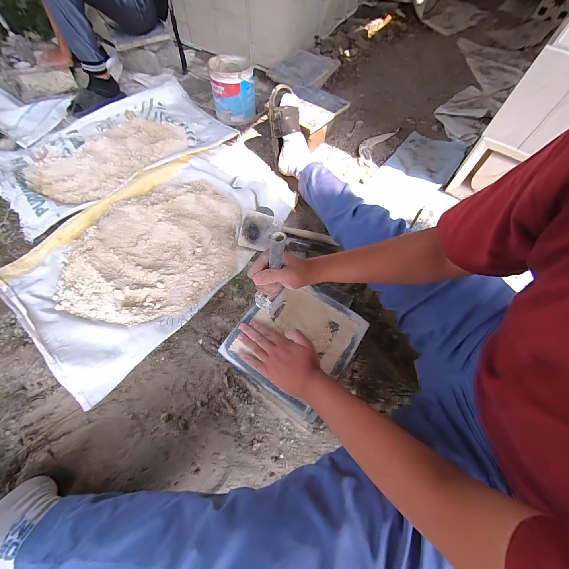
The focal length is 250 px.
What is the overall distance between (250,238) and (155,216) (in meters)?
0.33

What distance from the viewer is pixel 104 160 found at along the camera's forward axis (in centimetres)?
88.7

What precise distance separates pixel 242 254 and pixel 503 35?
7.733 feet

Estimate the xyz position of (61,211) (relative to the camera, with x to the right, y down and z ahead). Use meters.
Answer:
(-0.709, -0.234, 0.802)

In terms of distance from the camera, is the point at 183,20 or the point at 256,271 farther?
the point at 183,20

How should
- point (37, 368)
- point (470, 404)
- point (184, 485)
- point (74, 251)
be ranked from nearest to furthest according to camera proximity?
point (470, 404) → point (184, 485) → point (37, 368) → point (74, 251)

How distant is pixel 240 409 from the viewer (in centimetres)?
60.2

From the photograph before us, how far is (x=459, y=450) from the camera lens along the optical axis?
1.116 ft

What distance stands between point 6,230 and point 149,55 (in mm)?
1016

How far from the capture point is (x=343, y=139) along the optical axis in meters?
1.08

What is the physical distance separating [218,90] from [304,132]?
1.308ft

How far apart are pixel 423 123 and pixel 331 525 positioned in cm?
146.7

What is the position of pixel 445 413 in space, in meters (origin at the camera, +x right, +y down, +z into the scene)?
(0.244, 0.196, 0.383)

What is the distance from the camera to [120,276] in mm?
708

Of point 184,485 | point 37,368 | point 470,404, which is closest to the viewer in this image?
point 470,404

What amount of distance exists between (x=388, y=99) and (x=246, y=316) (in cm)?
131.8

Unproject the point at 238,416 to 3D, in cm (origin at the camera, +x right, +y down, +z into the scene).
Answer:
(-10.9, 31.1, 59.7)

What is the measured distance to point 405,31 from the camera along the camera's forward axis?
1.65m

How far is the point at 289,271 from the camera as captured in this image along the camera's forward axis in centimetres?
41.6

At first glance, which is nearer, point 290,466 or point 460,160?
point 290,466

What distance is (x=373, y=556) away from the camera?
289 millimetres

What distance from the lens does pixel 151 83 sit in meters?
1.23

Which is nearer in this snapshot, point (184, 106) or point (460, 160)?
point (460, 160)
